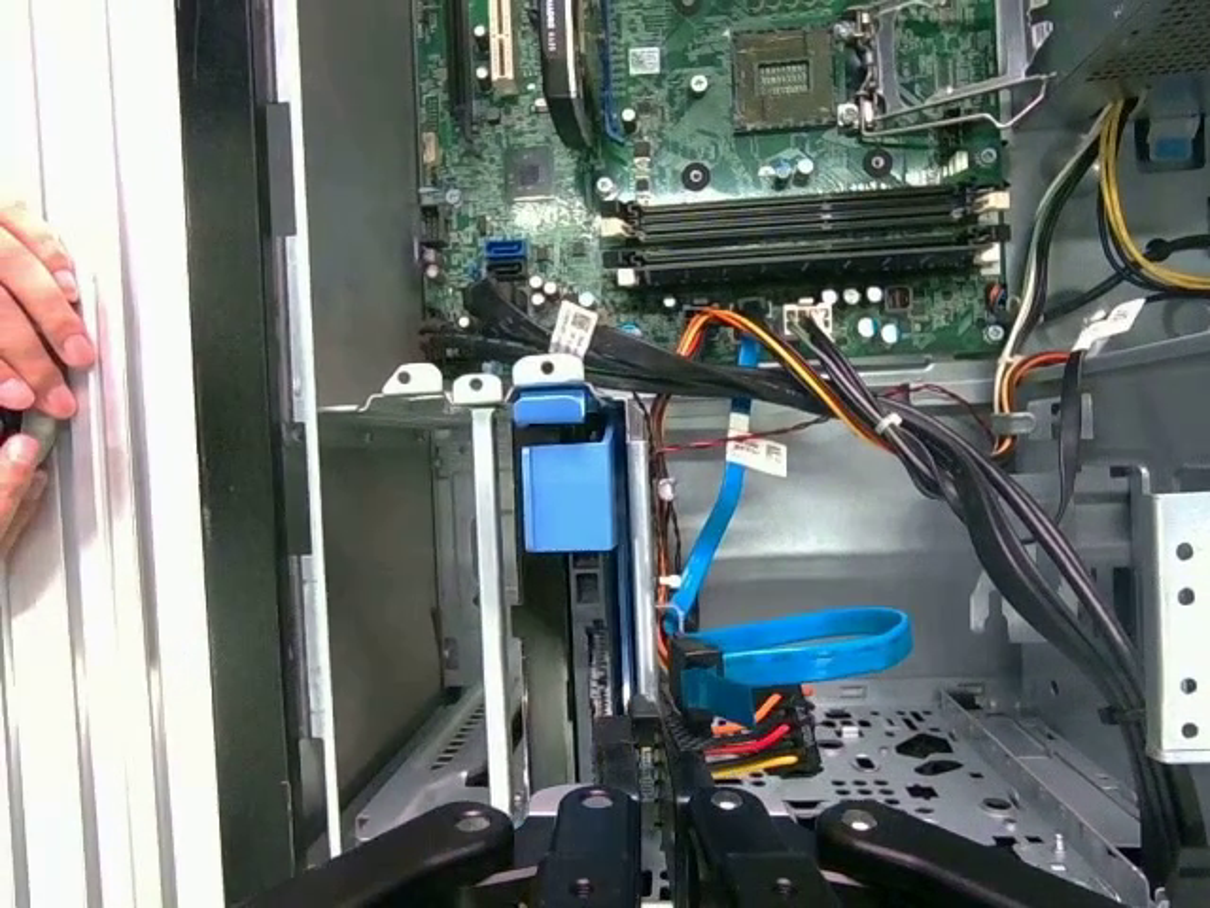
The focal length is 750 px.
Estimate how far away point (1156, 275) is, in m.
0.268
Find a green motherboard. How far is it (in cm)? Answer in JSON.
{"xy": [721, 93], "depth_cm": 31.6}
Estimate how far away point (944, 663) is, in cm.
32.8
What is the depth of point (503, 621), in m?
0.191
